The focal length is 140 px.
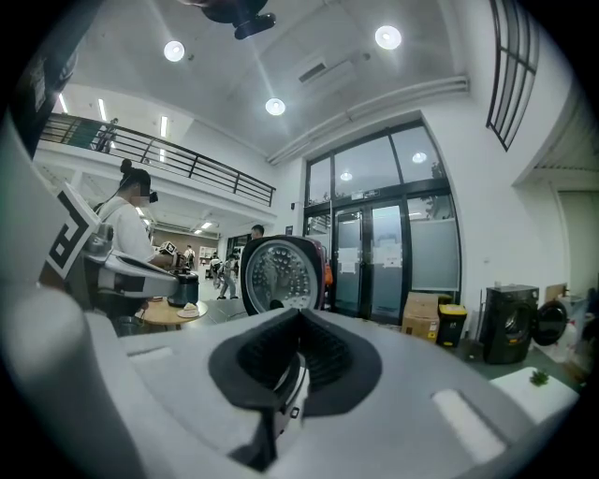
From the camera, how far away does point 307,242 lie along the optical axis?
315 mm

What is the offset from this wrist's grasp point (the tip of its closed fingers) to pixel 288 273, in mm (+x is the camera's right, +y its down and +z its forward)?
(-26, 30, 241)

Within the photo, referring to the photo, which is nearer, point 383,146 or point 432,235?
point 432,235

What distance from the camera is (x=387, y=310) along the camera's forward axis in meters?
2.283

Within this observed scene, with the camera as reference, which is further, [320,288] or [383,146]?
[383,146]

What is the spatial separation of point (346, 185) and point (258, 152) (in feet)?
10.371

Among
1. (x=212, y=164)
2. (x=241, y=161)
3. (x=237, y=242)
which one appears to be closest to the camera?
(x=212, y=164)

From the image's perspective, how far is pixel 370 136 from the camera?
2910 mm

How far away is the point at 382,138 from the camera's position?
106.99 inches

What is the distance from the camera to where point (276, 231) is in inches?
166.80

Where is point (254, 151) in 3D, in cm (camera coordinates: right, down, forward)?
(-158.1, -297.5, 409.4)

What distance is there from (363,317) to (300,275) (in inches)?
116.22

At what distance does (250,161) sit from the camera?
3992 millimetres

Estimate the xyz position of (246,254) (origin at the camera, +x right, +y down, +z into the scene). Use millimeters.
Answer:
(-163, 40, 399)

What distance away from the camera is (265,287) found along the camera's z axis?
378 millimetres

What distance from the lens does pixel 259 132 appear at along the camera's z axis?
3.530m

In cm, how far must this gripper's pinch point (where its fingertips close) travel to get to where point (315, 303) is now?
21.4

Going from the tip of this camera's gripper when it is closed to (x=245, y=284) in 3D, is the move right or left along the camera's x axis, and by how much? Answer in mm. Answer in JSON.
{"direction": "left", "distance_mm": 163}

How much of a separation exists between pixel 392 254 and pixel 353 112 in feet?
11.155

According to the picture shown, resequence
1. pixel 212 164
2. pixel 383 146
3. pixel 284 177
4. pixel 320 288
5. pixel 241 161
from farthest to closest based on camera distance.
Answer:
pixel 284 177, pixel 241 161, pixel 212 164, pixel 383 146, pixel 320 288

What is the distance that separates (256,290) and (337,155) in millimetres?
4212

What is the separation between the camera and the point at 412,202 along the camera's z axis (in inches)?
88.52

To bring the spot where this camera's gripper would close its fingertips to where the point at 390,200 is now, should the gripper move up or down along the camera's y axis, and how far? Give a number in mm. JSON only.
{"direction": "up", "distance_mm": 861}

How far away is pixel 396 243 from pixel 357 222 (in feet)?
3.018

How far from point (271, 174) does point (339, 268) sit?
379.2 cm

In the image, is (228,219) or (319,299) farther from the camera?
(228,219)

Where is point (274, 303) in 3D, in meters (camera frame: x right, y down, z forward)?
(-0.073, 0.170, 0.359)
